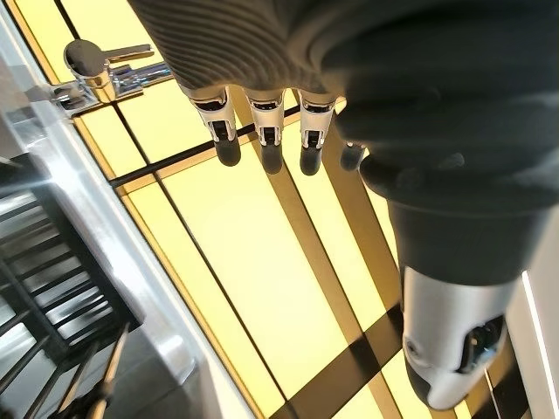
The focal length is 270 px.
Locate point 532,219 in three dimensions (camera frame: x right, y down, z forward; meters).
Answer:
(0.046, -0.001, 0.051)

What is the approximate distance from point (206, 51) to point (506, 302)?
3.74 inches

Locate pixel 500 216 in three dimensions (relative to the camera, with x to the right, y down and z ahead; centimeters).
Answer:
(4.0, -0.2, 5.2)

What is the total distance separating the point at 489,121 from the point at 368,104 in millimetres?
20

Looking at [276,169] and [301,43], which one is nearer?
[301,43]

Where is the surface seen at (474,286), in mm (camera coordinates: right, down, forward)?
(43, 14, 63)

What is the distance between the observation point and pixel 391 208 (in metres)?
0.07

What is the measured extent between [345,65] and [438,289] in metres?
0.06

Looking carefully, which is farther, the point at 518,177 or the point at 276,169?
the point at 276,169

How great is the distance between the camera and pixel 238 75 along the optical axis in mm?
74

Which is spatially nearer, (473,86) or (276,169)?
(473,86)

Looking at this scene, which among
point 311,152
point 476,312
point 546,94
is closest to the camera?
point 546,94

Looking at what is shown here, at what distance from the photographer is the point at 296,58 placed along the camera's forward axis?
61 mm

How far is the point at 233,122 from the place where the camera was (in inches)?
5.66

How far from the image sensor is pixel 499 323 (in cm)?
6.8

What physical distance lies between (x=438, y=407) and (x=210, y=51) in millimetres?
132

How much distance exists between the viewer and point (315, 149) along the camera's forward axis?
18.4 cm

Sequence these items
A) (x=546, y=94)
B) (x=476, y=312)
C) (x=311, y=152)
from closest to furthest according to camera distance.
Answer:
(x=546, y=94) → (x=476, y=312) → (x=311, y=152)

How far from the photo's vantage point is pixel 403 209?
2.44 inches

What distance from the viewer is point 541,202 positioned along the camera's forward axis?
49 millimetres

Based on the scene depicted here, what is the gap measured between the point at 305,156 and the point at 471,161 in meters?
0.15

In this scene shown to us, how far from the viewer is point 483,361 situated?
0.08 m

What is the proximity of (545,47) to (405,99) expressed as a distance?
1.9 centimetres
